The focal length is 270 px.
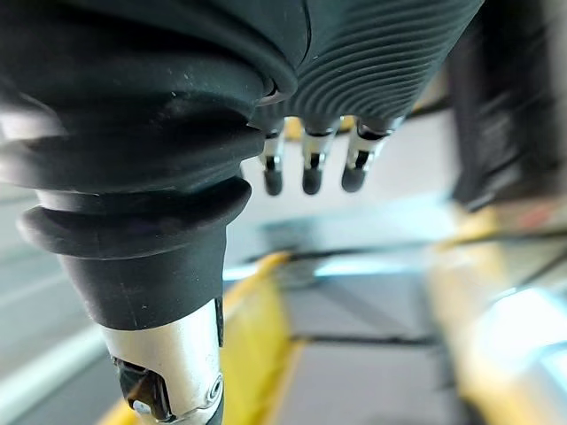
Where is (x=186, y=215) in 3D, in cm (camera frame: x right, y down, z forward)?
(-2.2, -0.2, 6.7)

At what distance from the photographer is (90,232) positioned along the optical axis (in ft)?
0.199

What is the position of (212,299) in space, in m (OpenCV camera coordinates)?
(-0.022, 0.026, 0.091)

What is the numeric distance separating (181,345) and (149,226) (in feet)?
0.151

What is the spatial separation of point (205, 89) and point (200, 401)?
0.343 ft

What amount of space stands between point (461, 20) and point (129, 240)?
9.9 cm

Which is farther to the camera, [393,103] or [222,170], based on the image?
[393,103]

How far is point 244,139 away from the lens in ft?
0.207

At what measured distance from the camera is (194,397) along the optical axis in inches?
3.81

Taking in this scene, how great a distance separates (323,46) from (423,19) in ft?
0.080

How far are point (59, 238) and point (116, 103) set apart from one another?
0.036 m

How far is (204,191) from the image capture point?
2.74 inches

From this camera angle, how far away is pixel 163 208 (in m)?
0.065

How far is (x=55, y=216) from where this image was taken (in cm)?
6.2

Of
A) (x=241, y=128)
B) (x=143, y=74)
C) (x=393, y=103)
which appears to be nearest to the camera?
(x=143, y=74)

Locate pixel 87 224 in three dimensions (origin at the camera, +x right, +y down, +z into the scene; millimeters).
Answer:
(-43, 0, 61)

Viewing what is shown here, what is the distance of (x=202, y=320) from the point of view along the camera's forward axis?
0.089 metres

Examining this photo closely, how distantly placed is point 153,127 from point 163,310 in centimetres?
5.3

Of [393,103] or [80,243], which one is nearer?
[80,243]

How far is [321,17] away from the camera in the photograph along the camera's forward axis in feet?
0.186

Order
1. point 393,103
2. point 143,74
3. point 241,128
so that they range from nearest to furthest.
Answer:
1. point 143,74
2. point 241,128
3. point 393,103

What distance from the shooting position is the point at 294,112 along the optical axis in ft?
0.331

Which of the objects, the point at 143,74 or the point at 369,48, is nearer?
the point at 143,74
